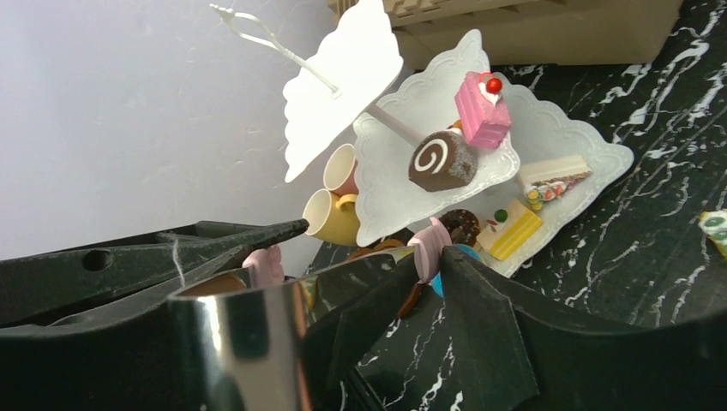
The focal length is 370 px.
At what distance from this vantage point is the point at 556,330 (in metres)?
0.061

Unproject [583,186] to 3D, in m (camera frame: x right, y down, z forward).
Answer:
(0.231, -0.024, 0.390)

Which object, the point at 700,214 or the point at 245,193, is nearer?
the point at 700,214

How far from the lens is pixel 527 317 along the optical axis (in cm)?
7.4

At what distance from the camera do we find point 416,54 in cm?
61.0

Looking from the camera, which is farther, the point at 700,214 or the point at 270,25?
the point at 270,25

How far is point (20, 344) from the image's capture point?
0.153ft

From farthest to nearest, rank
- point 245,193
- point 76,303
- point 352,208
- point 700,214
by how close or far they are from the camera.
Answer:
point 245,193 > point 352,208 > point 700,214 > point 76,303

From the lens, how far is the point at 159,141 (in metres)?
0.601

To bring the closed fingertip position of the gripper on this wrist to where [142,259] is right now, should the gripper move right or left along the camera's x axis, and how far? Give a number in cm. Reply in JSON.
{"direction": "left", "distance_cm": 7.8}

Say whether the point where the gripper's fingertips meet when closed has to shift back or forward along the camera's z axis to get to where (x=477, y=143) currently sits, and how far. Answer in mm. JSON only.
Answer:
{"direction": "forward", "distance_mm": 180}

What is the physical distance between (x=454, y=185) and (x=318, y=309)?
28.3 centimetres

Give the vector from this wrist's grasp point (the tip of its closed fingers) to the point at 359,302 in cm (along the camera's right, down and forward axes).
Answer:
(0.7, 0.8, -4.6)

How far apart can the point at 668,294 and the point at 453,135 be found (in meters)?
0.227

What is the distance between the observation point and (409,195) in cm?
39.4

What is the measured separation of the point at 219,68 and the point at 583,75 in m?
0.531

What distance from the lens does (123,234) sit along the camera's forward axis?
62.1cm

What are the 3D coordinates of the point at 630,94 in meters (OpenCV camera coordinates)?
(0.285, -0.123, 0.394)

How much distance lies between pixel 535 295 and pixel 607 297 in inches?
12.64

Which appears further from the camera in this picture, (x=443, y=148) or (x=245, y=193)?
(x=245, y=193)

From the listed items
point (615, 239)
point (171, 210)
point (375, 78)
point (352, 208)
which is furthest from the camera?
point (171, 210)

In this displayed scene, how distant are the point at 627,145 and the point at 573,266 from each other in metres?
0.138

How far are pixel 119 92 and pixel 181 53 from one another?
109mm

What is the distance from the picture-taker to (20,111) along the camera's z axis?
19.87 inches

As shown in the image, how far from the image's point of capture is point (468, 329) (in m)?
0.107

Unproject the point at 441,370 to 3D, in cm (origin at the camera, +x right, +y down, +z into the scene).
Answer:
(9.4, 19.7, 45.1)

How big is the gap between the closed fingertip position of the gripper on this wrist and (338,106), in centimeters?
20.4
